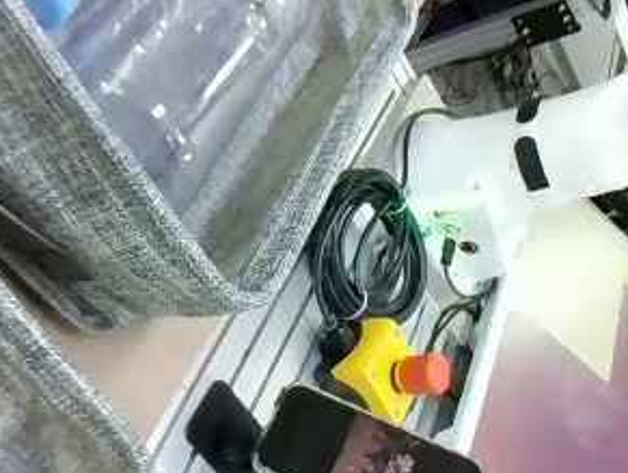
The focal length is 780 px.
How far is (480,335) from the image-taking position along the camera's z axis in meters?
0.845

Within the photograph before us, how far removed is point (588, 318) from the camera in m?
0.967

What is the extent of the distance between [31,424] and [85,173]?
9.8cm

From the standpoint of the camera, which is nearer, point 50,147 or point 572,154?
point 50,147

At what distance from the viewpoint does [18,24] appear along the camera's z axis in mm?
225

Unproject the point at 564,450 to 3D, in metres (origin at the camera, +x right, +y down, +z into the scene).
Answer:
(0.282, 0.240, 0.829)

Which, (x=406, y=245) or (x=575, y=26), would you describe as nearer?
(x=406, y=245)

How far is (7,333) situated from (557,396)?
0.749 meters

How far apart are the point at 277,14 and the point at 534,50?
6.988 feet

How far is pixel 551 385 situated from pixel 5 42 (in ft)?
2.525

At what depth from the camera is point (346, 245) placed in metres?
0.737

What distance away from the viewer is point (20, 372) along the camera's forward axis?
0.251m

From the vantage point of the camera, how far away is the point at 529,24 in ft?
6.065

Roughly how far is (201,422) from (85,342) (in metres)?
0.253

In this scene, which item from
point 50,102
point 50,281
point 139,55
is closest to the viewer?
point 50,102

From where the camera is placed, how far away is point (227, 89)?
41.3 cm

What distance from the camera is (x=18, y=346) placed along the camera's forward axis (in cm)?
24.0

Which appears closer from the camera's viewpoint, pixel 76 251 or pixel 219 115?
pixel 76 251

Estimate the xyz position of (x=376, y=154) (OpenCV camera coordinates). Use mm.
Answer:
(65, -87, 823)

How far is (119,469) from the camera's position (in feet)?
0.876

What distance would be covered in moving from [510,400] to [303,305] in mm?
273

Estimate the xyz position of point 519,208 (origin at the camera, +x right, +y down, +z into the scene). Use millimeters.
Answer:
(212, -31, 796)

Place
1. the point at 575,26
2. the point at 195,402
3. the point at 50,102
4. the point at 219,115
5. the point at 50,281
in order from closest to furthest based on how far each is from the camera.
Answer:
the point at 50,102 < the point at 50,281 < the point at 219,115 < the point at 195,402 < the point at 575,26
